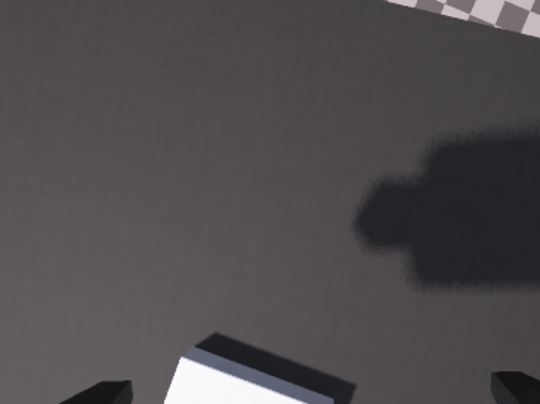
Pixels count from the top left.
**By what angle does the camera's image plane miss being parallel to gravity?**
~83°.

